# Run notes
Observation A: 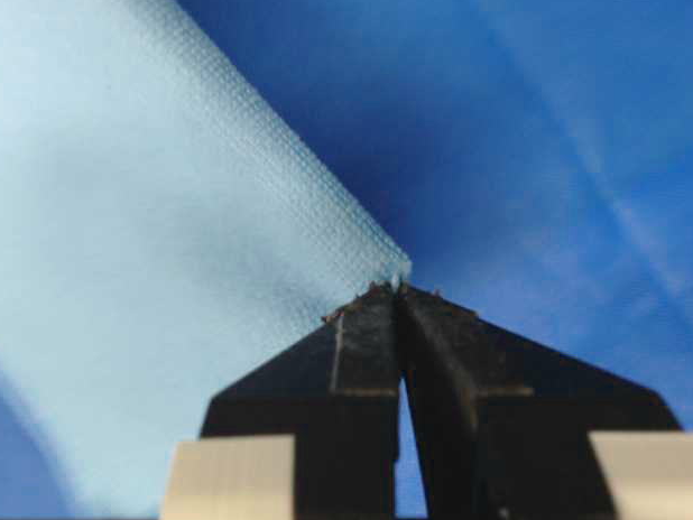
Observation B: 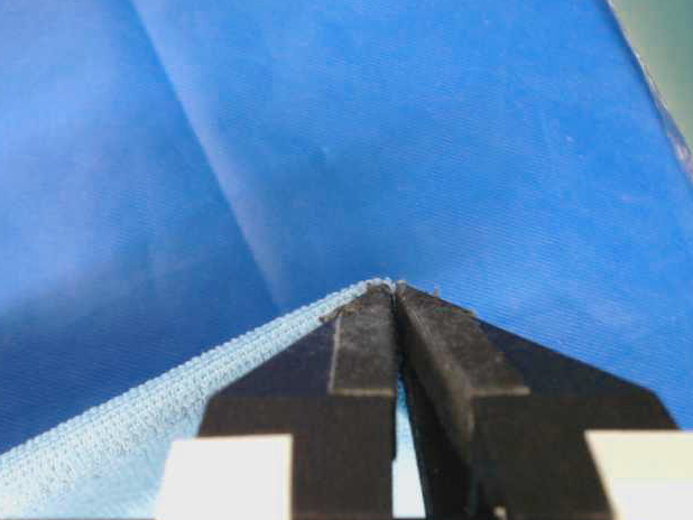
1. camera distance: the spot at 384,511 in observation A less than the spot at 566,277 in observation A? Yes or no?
yes
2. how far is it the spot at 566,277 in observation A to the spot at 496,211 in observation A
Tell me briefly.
Around 3.2 cm, point to point.
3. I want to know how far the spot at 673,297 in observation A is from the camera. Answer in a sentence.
The spot at 673,297 in observation A sits about 23.9 cm away.
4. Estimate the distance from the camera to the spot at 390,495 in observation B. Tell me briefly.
Its depth is about 7.7 cm.
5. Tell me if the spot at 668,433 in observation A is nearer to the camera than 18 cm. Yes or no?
yes
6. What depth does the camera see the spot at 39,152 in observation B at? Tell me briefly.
Its depth is about 23.9 cm.
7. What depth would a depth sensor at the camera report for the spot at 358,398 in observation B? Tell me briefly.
Close to 8.6 cm.
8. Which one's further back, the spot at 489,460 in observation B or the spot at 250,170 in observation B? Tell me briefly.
I'd go with the spot at 250,170 in observation B.
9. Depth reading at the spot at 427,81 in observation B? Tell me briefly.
Close to 26.7 cm.
